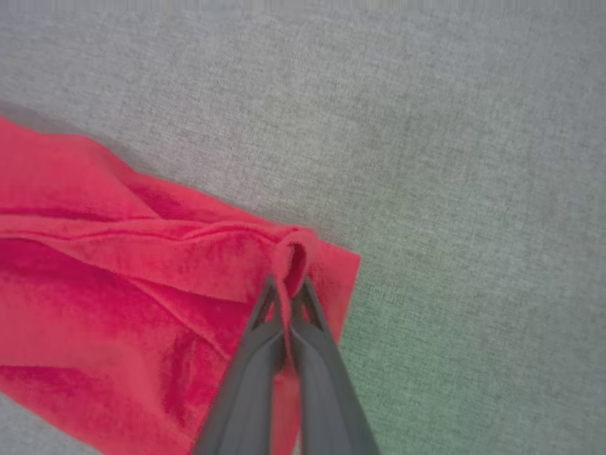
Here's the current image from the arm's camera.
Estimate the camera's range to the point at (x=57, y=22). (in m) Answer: 0.149 meters
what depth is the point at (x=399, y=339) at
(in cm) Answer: 13.1 centimeters
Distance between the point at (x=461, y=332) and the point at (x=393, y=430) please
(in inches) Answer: 1.9 inches
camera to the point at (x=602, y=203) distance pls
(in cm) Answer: 14.1 centimeters
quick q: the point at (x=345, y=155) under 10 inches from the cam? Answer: yes
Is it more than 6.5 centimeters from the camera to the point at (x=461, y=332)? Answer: yes
